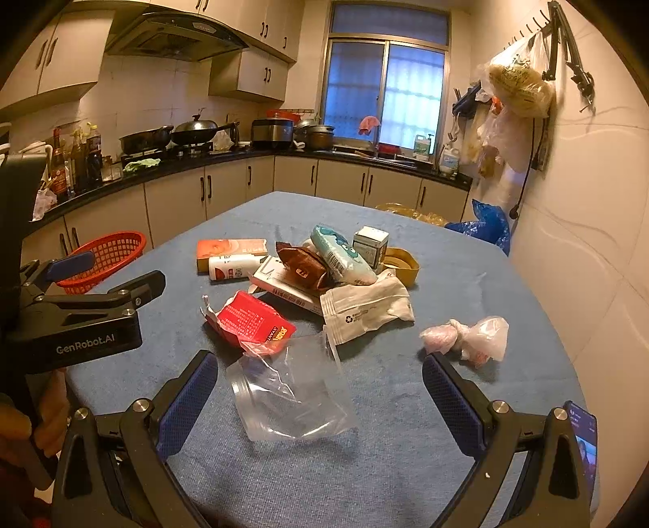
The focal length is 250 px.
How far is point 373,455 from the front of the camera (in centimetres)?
14.6

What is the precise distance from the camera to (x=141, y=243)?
14.22 inches

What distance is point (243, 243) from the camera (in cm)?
35.2

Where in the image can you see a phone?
(584, 435)

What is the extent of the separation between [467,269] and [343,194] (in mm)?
1413

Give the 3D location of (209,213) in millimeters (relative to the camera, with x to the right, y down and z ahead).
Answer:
(-622, -376, 1282)

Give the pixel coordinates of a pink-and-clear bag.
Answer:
[467, 337]

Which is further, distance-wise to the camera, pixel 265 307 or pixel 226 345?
pixel 265 307

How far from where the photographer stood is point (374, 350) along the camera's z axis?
0.788 ft

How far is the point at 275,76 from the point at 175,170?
4.910 ft

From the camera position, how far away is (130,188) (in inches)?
28.79

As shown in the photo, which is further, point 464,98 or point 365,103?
point 365,103

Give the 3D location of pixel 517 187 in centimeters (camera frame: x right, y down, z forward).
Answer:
(76.0, -35.5, 67.8)

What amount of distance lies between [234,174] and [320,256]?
137.0 centimetres

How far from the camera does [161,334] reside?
0.217 metres

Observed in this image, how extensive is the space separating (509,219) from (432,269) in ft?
2.231

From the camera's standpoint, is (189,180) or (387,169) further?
(387,169)

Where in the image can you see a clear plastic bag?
(292,394)

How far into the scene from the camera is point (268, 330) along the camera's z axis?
0.761ft

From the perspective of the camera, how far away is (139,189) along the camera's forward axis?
77.9 cm
